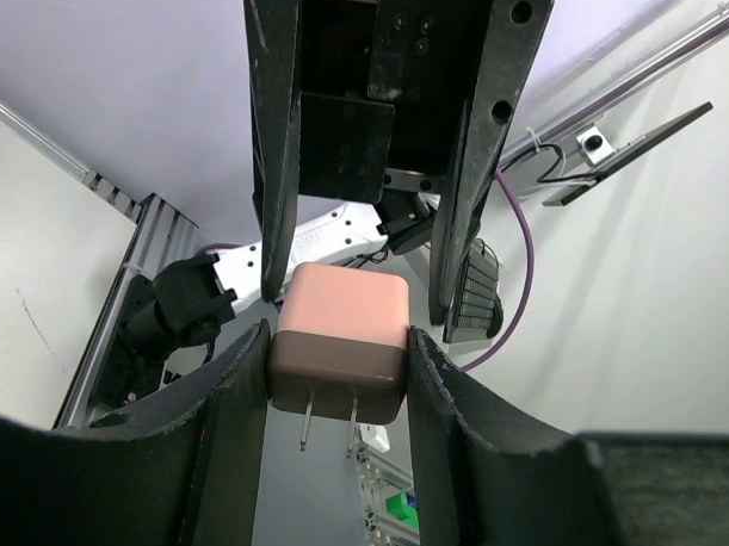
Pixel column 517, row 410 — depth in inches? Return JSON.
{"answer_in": 3.2}
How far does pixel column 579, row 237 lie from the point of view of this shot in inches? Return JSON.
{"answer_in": 40.8}
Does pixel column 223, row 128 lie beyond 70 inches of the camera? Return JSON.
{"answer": false}
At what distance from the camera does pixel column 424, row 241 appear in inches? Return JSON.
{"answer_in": 22.0}
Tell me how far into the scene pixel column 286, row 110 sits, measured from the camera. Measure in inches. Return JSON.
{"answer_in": 6.5}
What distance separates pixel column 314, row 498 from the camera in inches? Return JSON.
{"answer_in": 27.4}
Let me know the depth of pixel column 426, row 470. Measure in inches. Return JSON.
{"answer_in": 3.7}
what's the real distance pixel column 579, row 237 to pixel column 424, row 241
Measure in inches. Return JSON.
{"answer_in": 24.7}
